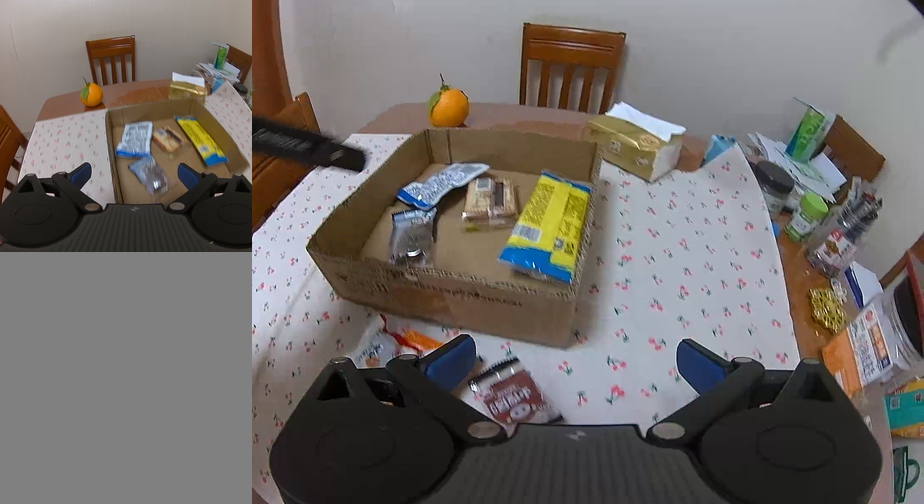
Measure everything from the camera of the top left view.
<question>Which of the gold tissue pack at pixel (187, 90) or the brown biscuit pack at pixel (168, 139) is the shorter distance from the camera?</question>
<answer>The brown biscuit pack</answer>
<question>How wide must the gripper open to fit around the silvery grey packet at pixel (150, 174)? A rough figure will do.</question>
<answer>5 centimetres</answer>
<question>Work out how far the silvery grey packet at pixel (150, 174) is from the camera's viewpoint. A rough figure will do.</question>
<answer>26 centimetres</answer>
